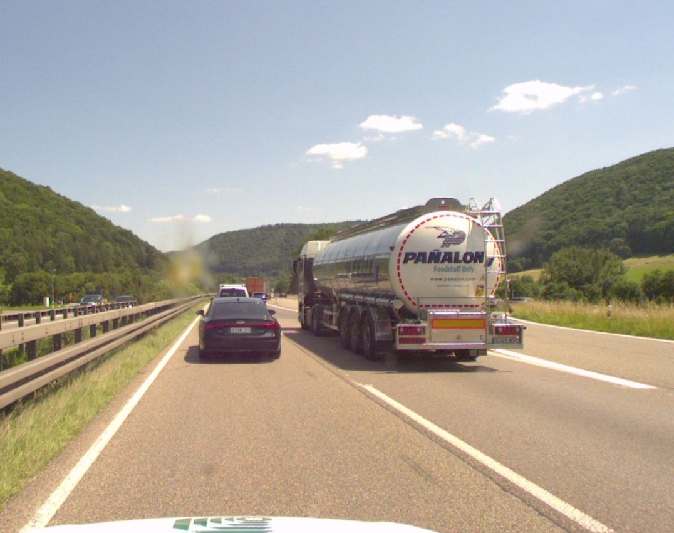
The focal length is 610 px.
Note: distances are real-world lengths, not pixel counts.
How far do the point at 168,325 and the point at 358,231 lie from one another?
8.90m

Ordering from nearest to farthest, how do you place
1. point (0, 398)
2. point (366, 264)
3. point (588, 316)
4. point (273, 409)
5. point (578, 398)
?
point (0, 398) < point (273, 409) < point (578, 398) < point (366, 264) < point (588, 316)

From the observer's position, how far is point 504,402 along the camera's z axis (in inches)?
341

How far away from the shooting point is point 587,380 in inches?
426

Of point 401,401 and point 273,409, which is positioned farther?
point 401,401

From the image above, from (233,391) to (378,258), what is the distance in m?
5.60

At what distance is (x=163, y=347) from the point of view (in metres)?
15.6

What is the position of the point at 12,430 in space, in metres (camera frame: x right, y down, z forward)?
(-3.06, 1.52, 5.18)

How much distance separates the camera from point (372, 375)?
11.0 metres

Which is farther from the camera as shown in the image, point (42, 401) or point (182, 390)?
point (182, 390)

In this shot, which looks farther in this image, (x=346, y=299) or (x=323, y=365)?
(x=346, y=299)

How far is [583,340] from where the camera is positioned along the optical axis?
20226mm

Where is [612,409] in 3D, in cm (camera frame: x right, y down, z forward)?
(328, 178, 840)

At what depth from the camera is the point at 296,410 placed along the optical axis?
766cm

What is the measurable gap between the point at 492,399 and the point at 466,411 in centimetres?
111

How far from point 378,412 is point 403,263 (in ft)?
16.3

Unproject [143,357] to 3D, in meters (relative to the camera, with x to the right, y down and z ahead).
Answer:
(-4.26, 1.95, 12.53)

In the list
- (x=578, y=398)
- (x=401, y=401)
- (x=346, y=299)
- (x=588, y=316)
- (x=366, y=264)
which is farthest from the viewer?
(x=588, y=316)

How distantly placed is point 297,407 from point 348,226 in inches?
478

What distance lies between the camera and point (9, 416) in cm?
574

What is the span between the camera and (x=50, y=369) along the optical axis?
719 cm

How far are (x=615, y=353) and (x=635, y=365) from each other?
2.56m

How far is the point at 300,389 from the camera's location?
9.45m
